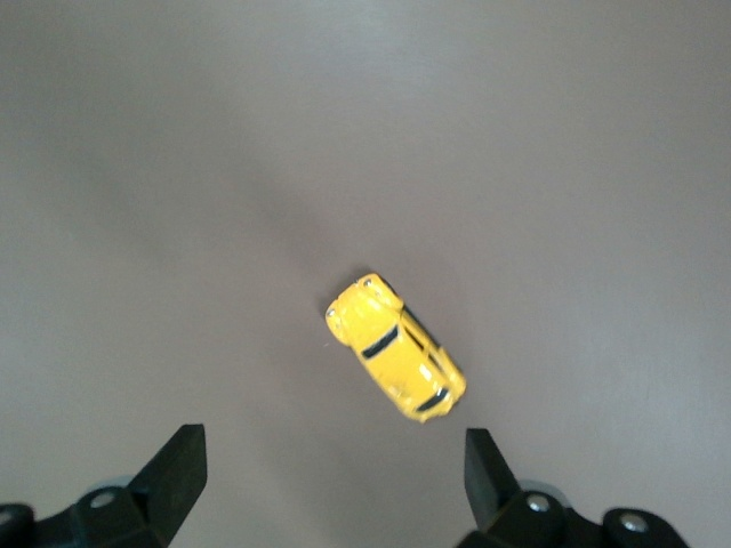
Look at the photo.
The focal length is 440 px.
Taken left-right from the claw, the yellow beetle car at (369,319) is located 1.3 centimetres right.
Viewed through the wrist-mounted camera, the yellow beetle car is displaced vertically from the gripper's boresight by 2.0 centimetres up.
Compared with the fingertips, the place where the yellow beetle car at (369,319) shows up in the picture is higher.
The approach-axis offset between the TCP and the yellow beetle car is 11.2 centimetres.
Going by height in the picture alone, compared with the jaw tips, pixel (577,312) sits higher.
